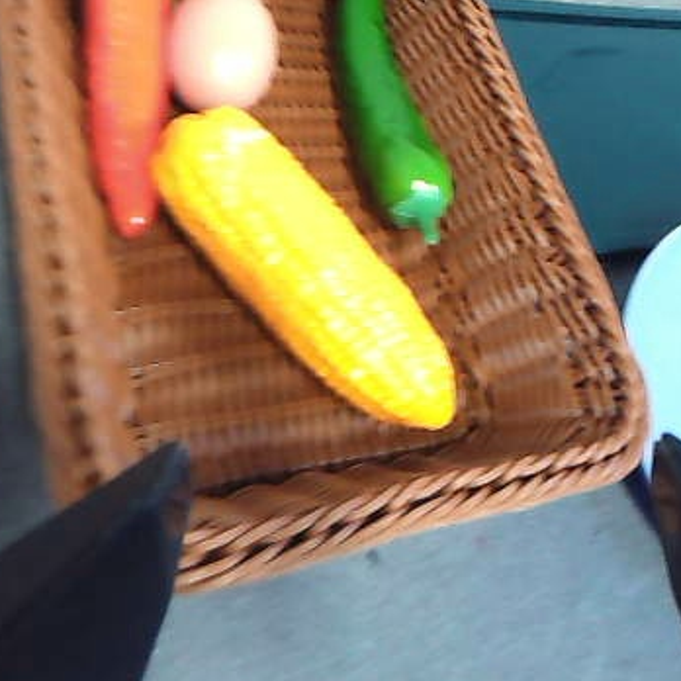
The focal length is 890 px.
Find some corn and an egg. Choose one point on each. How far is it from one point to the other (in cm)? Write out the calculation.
Corn: pixel (302, 267), depth ≈ 29.6 cm
Egg: pixel (224, 45), depth ≈ 34.2 cm
Gap in the image plane ≈ 9.2 cm
Depth gap = 34.2 − 29.6 = 4.6 cm
Total distance = √(gap in the image plane² + depth gap²) = √(9.2² + 4.6²) = 10.3 cm
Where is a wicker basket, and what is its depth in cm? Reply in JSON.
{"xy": [79, 388], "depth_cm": 23.8}
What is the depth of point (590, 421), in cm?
31.7
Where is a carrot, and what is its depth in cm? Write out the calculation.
Position in the image: (126, 22)
Opposite edges: (83, 50), (169, 50)
Apparent span = 169 − 83 = 86 px
Actual span ≈ 3.0 cm
Depth = focal length × actual span ÷ apparent span = 890 × 3.0 ÷ 86 = 31.0 cm
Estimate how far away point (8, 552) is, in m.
0.09
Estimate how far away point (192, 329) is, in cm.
31.7
